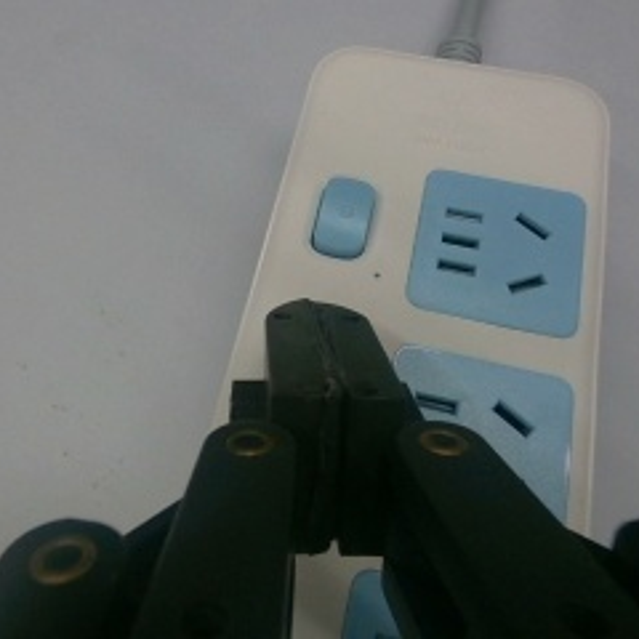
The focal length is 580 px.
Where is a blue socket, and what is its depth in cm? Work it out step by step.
Position in the image: (496, 251)
Edge pixels: (417, 238), (582, 268)
Span in pixels = sqrt((582 - 417)^2 + (268 - 238)^2) = 168 px
True span: about 3.3 cm
Distance from the camera = focal length * true span / span in pixels = 580 * 3.3 / 168 = 11.4 cm
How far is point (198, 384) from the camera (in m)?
0.14
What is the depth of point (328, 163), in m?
0.13
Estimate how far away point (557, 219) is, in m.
0.12
